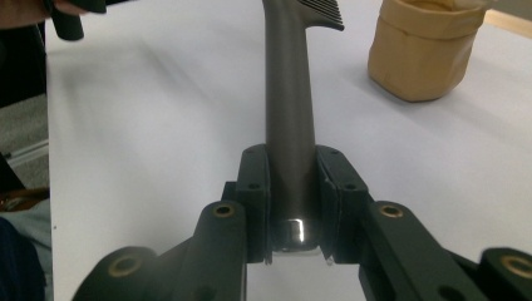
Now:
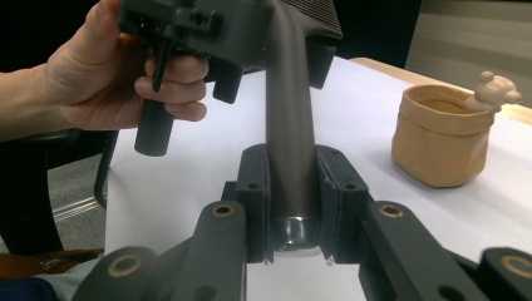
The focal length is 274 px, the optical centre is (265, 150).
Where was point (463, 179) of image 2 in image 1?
[440, 92]
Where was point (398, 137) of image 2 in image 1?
[376, 47]
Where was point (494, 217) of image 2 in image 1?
[467, 129]
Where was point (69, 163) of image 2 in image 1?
[24, 101]
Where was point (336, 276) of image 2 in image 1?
hidden
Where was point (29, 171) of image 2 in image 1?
out of view
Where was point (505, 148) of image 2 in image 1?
[485, 58]
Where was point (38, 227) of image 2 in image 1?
out of view
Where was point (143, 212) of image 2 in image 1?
[93, 142]
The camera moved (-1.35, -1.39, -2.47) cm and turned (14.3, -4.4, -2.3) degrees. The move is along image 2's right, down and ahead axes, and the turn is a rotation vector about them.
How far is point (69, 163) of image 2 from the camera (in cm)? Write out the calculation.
Same point in image 1: (24, 101)
Lens distortion: small
With the camera's turn undone = (24, 101) rotated by (-14.3, 4.4, 2.3) degrees = (63, 162)
Disparity in x = 63 - 69 = -6 px, too small to triangulate
Estimated depth ≈ 150.7 cm
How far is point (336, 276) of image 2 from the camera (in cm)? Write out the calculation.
Same point in image 1: hidden, so can't triangulate
Estimated depth ≈ 20.1 cm
